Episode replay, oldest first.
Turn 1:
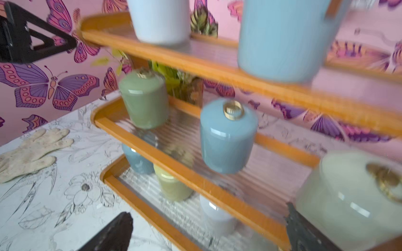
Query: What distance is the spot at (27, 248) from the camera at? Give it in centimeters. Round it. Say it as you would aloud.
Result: Thirty centimetres.
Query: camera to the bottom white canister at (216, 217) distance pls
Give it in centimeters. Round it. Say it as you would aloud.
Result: Twenty-five centimetres.
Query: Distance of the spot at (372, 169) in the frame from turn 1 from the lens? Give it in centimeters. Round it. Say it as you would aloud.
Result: Thirteen centimetres.
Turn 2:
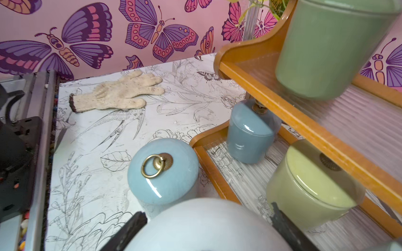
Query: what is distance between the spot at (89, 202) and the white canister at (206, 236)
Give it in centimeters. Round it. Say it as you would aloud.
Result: Twenty-six centimetres.
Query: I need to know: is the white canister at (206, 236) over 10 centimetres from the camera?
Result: No.
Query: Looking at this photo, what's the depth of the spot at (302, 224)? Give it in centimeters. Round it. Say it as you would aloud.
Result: Nineteen centimetres.
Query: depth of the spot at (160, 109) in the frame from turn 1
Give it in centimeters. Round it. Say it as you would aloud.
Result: Twenty-nine centimetres.
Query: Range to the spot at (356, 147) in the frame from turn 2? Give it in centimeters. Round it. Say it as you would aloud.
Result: Thirteen centimetres.
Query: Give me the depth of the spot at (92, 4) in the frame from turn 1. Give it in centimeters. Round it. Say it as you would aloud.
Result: Sixty-three centimetres.
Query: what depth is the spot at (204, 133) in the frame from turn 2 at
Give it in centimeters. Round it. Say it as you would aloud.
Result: Twenty-nine centimetres.
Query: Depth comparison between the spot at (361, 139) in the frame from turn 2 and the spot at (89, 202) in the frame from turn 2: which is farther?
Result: The spot at (89, 202) in the frame from turn 2.
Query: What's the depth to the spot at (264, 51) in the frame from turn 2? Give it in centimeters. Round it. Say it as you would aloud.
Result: Twenty-three centimetres.
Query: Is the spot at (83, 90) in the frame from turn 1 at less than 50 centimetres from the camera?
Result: No.
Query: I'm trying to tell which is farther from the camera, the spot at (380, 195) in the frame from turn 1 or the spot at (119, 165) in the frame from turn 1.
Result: The spot at (119, 165) in the frame from turn 1.
